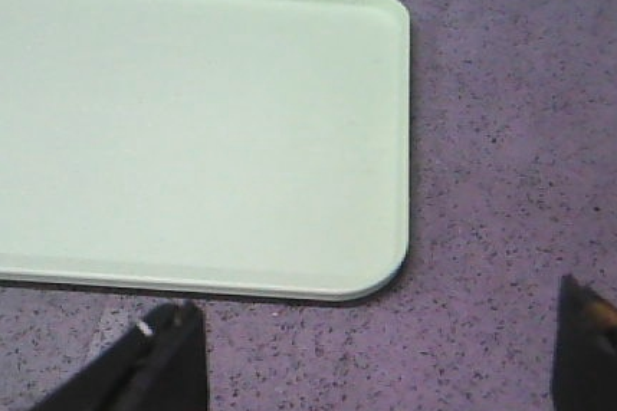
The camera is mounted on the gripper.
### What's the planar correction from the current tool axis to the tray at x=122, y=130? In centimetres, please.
Left by 13.8 cm, down by 5.4 cm.

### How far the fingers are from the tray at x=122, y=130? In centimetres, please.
31.4 cm.

